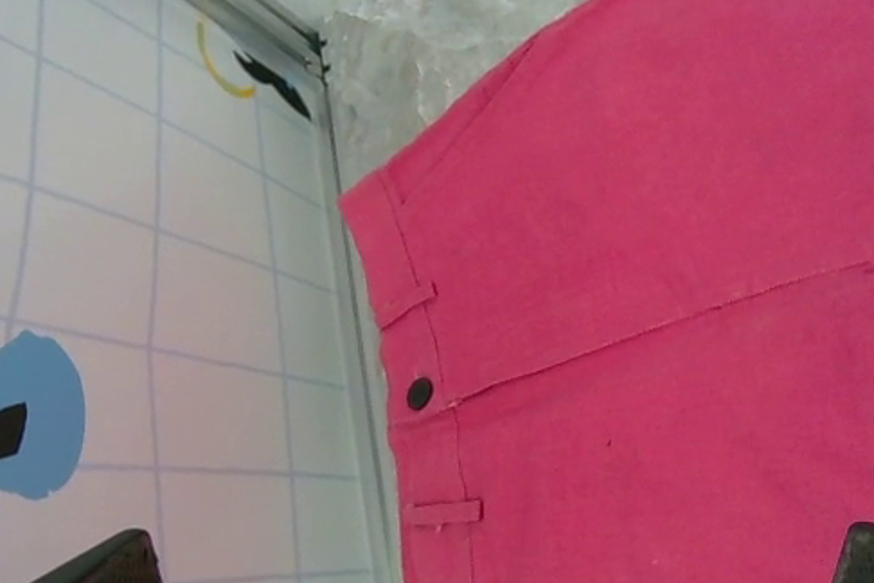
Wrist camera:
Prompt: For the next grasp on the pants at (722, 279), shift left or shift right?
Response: Right

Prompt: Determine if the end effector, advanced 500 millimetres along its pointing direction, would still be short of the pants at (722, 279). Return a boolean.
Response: False

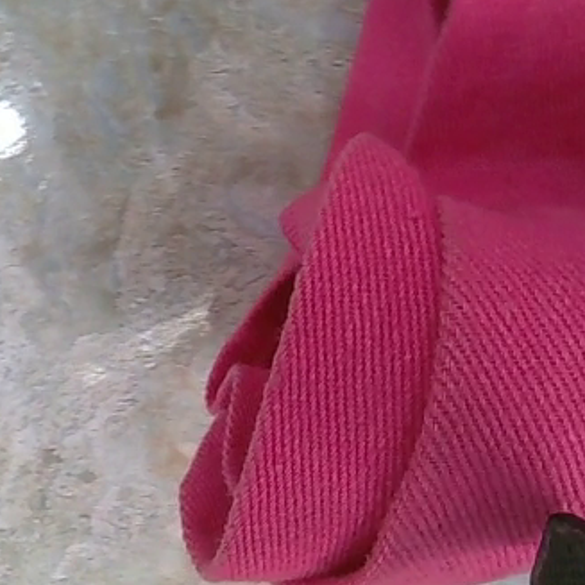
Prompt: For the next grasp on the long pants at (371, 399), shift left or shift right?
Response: Right

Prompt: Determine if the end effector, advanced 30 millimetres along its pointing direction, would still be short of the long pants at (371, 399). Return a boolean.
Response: False

